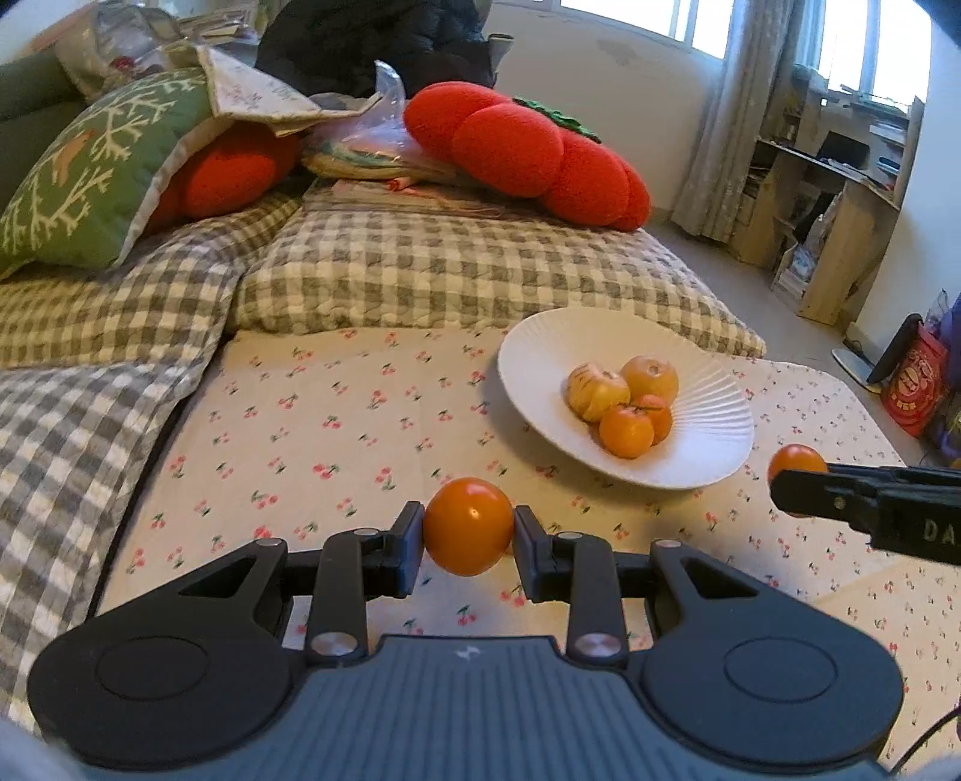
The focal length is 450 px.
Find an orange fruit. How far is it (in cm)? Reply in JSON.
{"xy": [468, 519], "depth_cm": 13.8}
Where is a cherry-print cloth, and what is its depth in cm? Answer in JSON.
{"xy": [301, 440], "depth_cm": 30.9}
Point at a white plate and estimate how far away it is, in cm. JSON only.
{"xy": [709, 443], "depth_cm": 30.9}
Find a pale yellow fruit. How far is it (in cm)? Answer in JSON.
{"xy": [595, 392], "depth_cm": 31.8}
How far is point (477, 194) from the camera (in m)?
0.542
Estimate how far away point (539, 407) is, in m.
0.314
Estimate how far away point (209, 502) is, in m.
0.258
